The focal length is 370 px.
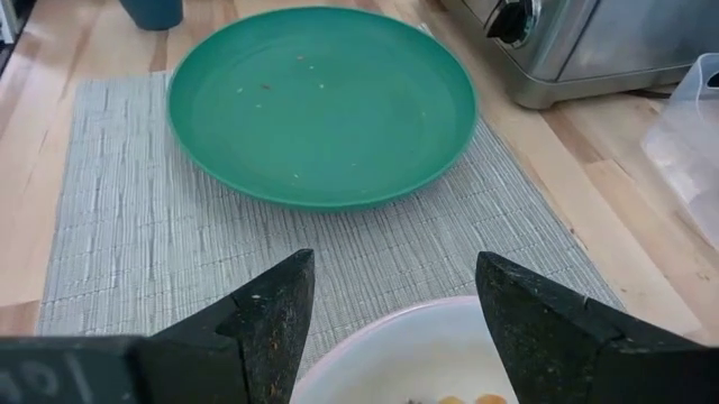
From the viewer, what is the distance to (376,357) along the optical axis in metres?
0.148

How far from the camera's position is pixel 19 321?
0.220 metres

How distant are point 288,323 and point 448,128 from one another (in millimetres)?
264

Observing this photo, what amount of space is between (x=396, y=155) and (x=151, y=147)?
0.210m

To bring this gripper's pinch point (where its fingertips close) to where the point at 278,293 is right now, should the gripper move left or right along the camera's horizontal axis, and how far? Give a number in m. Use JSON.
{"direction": "left", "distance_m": 0.029}

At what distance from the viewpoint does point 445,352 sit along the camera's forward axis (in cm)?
16.9

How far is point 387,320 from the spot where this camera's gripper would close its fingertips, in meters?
0.042

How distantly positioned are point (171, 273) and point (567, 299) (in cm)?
24.3

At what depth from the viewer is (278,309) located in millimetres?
77

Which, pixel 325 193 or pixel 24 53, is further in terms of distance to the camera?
pixel 24 53

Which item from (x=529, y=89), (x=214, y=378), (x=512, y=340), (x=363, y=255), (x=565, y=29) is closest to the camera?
(x=214, y=378)

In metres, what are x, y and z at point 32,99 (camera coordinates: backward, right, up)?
(-0.339, -0.314, 0.099)

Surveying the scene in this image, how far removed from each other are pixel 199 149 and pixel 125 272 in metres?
0.102

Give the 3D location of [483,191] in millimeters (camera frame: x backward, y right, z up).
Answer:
(-302, 98, 11)

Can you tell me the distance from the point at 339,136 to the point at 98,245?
198 millimetres

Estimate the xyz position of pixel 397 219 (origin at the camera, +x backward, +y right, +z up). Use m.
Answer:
(-0.280, 0.024, -0.011)

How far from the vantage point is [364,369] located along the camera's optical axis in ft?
0.479

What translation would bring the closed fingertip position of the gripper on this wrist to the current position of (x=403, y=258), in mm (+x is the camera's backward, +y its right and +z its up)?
(-151, 17, -20)

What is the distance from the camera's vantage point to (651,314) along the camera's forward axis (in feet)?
0.810

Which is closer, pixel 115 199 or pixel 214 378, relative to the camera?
pixel 214 378

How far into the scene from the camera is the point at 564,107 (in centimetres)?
37.7

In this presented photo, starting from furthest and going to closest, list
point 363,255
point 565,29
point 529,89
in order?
point 529,89
point 565,29
point 363,255

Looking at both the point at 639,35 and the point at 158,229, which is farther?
the point at 639,35

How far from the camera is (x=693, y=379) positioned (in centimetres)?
4.5

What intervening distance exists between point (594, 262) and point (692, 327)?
69 millimetres

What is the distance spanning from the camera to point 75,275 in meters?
0.239

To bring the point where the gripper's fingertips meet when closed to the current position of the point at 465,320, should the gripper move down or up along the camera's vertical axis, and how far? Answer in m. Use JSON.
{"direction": "down", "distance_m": 0.031}
